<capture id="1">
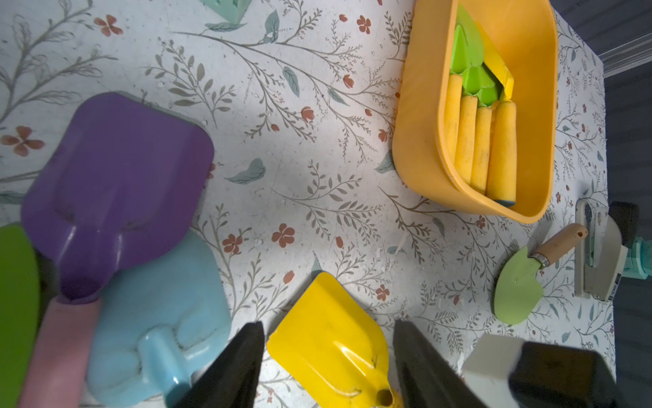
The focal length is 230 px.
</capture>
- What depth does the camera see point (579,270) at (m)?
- 0.366 metres.
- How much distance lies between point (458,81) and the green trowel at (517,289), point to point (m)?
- 0.247 metres.
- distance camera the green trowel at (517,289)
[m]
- 0.284 metres.
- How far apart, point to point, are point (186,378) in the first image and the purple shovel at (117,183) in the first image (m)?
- 0.104 metres.
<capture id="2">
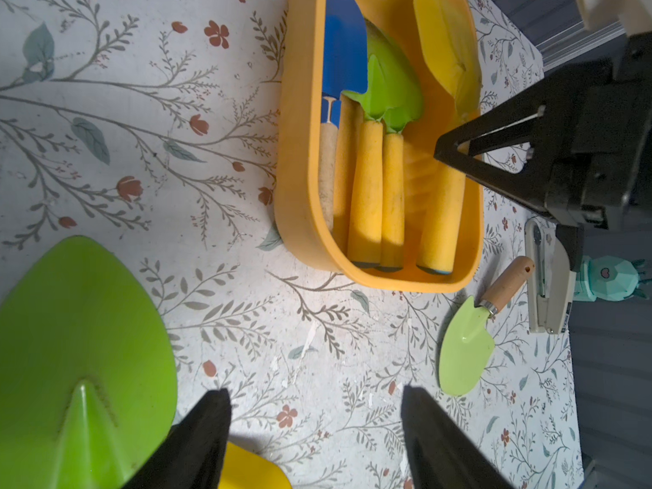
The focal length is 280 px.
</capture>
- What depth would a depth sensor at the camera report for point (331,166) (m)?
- 0.191 metres.
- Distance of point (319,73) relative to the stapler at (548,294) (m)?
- 0.433 metres.
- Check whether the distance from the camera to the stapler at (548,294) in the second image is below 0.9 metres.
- Yes.
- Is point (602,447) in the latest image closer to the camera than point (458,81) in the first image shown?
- No.
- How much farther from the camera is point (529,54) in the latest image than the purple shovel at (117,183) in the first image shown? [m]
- 0.394 metres.
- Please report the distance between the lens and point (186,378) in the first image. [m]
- 0.124 metres.
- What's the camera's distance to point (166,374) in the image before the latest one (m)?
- 0.121 metres.
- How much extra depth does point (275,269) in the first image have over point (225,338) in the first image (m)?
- 0.027 metres.
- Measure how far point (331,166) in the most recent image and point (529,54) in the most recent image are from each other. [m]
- 0.538 metres.
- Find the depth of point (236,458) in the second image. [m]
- 0.154 metres.
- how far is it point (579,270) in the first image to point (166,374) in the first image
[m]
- 0.552 metres.
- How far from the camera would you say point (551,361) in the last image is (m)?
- 0.454 metres.
